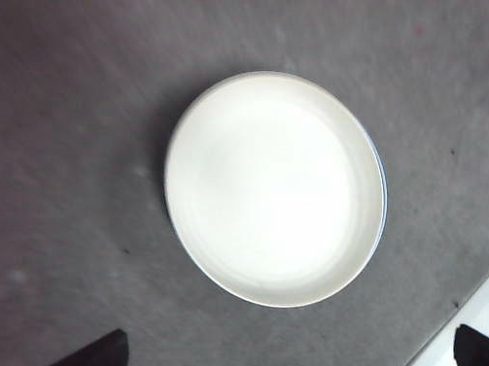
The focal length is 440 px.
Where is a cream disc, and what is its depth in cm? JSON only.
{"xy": [275, 187], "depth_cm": 40.5}
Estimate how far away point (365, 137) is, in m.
0.42
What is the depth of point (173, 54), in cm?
39.6
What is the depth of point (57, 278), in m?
0.35
